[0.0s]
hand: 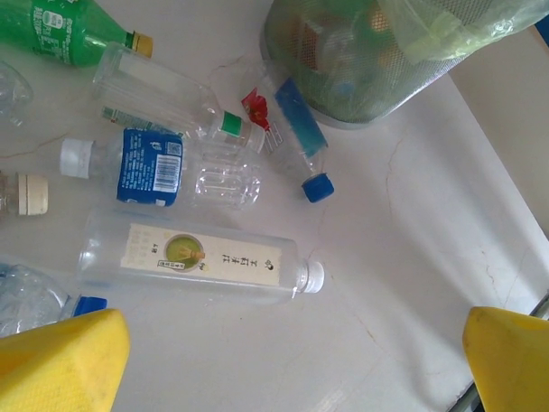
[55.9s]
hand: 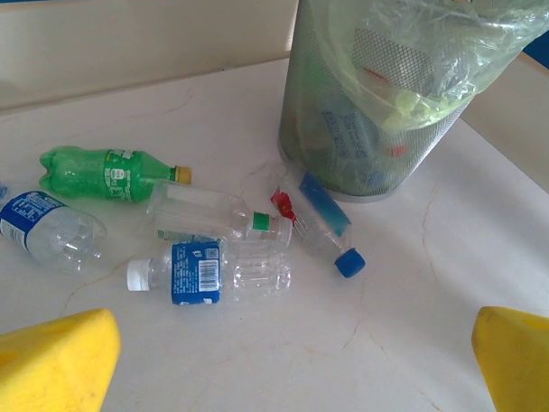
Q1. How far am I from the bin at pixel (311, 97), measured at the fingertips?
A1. About 35.2 cm.

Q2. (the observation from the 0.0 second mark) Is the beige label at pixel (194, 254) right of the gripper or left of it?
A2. Left.

